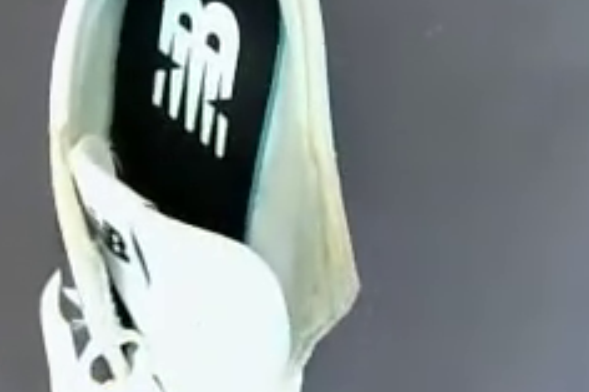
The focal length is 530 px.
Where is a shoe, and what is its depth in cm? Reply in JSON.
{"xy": [245, 156], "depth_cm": 18.8}
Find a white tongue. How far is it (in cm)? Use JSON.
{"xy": [218, 293], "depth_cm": 11.6}
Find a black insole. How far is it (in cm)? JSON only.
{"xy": [200, 28], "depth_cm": 17.7}
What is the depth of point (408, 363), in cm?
26.1
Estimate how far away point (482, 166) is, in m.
0.243
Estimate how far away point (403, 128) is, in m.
0.235
